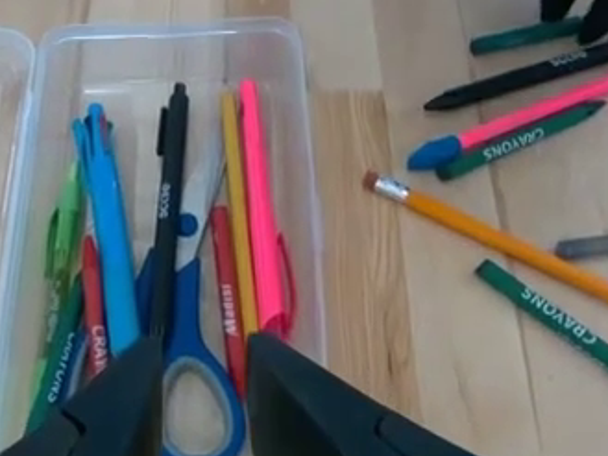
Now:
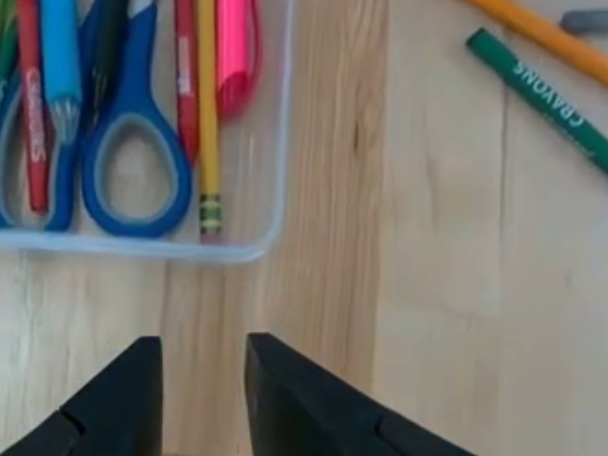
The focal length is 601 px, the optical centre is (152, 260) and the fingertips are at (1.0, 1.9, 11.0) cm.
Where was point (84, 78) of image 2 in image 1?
[142, 326]
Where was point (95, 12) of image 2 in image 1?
[148, 268]
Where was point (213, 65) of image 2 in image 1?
[254, 308]
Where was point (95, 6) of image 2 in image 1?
[147, 263]
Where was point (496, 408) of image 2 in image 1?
out of view
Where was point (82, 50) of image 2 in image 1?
[139, 302]
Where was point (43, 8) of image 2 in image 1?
[104, 270]
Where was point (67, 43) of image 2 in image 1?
[126, 298]
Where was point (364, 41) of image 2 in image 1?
[384, 277]
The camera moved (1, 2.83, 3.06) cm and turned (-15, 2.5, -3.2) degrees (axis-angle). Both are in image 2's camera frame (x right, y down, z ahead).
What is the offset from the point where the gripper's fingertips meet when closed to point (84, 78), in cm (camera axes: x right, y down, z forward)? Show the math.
In image 1: (142, 326)
Lens distortion: small
Corrected for the turn = (142, 326) rotated by (15, -2.5, 3.2) degrees = (116, 166)
Disparity in y = 166 - 78 = 88 px
Pixels from centre = 166 - 260 = -94 px
Depth = (focal length * move down - pixels from centre * move ahead) / disparity = (601 * 2.83 - (-94) * 3.06) / 88 = (1700.83 - (-287.64)) / 88 = 1988.47 / 88 = 22.6 cm
Right of the camera = (x - centre x) * depth / focal length = (84 - 152) * 22.6 / 601 = -2.6 cm
Down from the camera = (y - centre y) * depth / focal length = (78 - 260) * 22.6 / 601 = -6.8 cm
From the fingertips = (right, down, depth) - fingertips = (-2.6, -6.8, 22.6) - (1.0, 1.9, 11.0) = (-3.6, -8.7, 11.6) cm
Is that point where the fingertips would close? no
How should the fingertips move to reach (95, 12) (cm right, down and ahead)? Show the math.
In image 1: (148, 268)
Lens distortion: small
Corrected for the turn = (148, 268) rotated by (15, -2.5, 3.2) degrees = (125, 106)
Disparity in y = 106 - 12 = 94 px
Pixels from centre = 106 - 260 = -154 px
Depth = (focal length * move down - pixels from centre * move ahead) / disparity = (601 * 2.83 - (-154) * 3.06) / 94 = (1700.83 - (-471.24)) / 94 = 2172.07 / 94 = 23.1 cm
Right of the camera = (x - centre x) * depth / focal length = (95 - 152) * 23.1 / 601 = -2.2 cm
Down from the camera = (y - centre y) * depth / focal length = (12 - 260) * 23.1 / 601 = -9.5 cm
From the fingertips = (right, down, depth) - fingertips = (-2.2, -9.5, 23.1) - (1.0, 1.9, 11.0) = (-3.2, -11.4, 12.1) cm
Is that point where the fingertips would close? no
